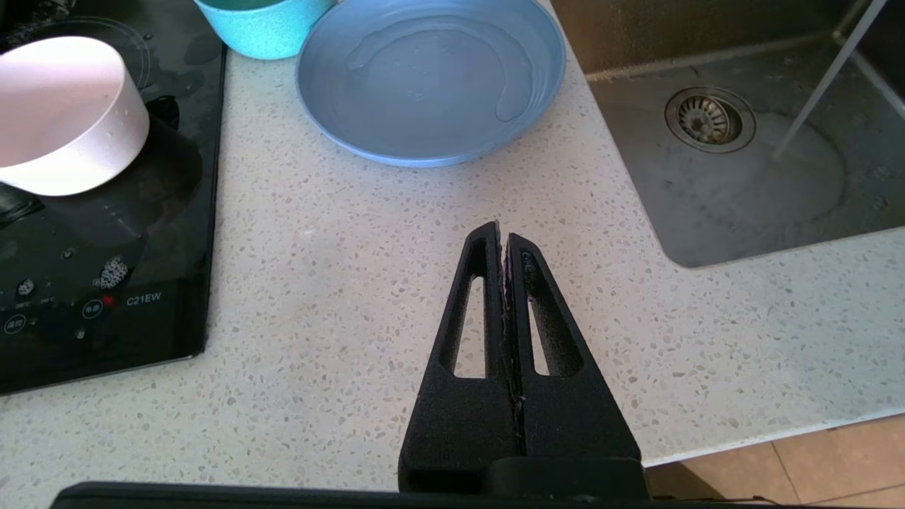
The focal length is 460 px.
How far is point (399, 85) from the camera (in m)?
0.381
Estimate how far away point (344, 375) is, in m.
0.267
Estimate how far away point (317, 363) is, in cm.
27.1
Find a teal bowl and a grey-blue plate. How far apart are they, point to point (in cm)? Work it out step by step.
Teal bowl: at (262, 27), depth ≈ 37.1 cm
Grey-blue plate: at (428, 76), depth ≈ 38.5 cm
Offset in the image plane ≈ 14.0 cm
Depth offset = 38.5 − 37.1 = 1.4 cm
Distance = √(offset in the image plane² + depth offset²) = √(14.0² + 1.4²) = 14.1 cm
